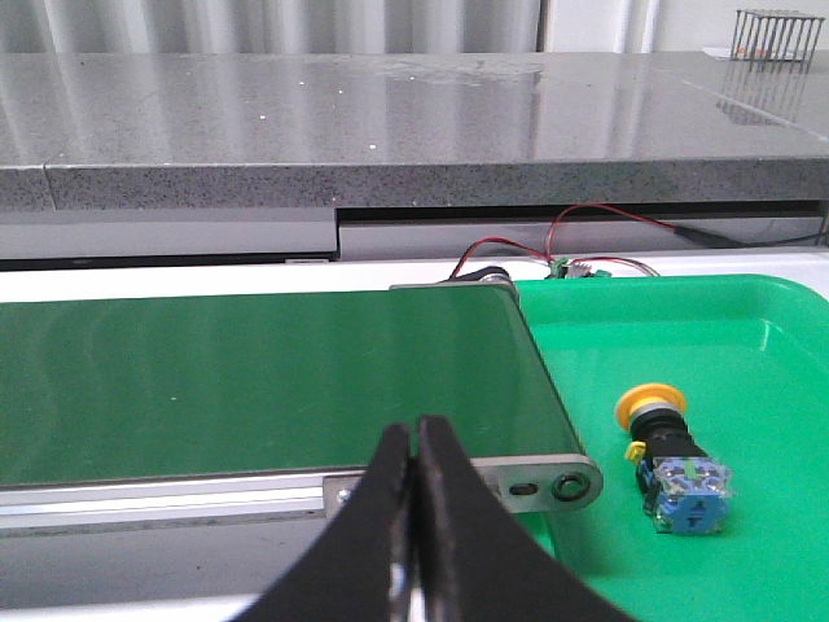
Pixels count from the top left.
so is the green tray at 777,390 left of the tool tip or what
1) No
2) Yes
1) No

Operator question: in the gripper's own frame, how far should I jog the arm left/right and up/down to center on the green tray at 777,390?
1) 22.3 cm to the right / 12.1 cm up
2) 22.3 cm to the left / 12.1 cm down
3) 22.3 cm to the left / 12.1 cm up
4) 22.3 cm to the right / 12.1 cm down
4) 22.3 cm to the right / 12.1 cm down

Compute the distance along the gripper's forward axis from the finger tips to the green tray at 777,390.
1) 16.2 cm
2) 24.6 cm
2) 24.6 cm

